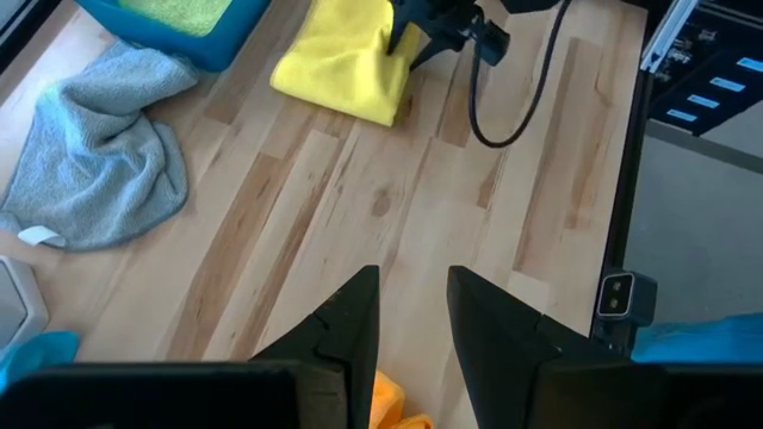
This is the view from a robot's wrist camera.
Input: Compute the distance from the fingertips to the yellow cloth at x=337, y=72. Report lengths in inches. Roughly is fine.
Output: 15 inches
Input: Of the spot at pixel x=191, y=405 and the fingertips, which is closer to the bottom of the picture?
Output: the spot at pixel x=191, y=405
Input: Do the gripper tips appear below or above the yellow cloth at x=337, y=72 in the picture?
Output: below
